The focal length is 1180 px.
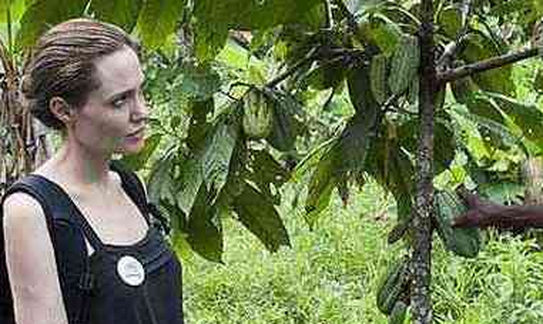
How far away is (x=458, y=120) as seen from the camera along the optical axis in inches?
103

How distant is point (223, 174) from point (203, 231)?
0.97ft

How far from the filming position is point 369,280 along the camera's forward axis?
17.2 feet

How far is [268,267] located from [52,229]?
11.4 ft

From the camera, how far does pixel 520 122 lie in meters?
2.63

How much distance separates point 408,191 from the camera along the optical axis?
263cm

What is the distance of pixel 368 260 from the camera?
541cm

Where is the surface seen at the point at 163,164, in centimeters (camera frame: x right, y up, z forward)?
(-23, -1, 248)

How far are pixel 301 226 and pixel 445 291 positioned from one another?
108 cm

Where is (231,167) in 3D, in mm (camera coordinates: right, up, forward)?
(-82, -12, 2421)

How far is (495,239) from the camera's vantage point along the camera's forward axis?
5.39 m

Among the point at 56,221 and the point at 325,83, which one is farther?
the point at 325,83

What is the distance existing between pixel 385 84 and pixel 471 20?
0.32 metres

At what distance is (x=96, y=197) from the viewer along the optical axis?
6.79 feet

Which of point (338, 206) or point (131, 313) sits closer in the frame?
point (131, 313)

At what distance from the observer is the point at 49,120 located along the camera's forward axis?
211cm

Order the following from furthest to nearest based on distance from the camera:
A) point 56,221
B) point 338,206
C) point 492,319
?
point 338,206 → point 492,319 → point 56,221

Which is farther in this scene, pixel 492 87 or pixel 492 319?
pixel 492 319

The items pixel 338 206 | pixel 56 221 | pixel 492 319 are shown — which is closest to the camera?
pixel 56 221

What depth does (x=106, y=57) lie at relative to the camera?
2.07 metres

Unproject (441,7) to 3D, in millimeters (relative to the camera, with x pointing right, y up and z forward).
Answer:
(348, 316, 2436)

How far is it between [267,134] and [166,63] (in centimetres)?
69

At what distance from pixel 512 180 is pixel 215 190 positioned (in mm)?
3340
